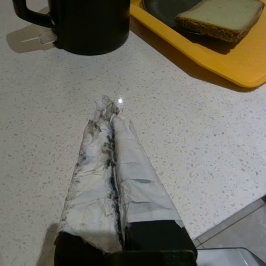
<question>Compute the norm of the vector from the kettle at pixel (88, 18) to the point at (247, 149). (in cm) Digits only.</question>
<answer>28.8</answer>
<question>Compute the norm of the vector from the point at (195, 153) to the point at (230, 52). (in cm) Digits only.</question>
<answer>22.1</answer>
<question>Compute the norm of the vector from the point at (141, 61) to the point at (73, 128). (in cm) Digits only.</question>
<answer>17.5</answer>
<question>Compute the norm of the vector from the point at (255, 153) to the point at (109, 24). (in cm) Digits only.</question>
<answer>27.8</answer>
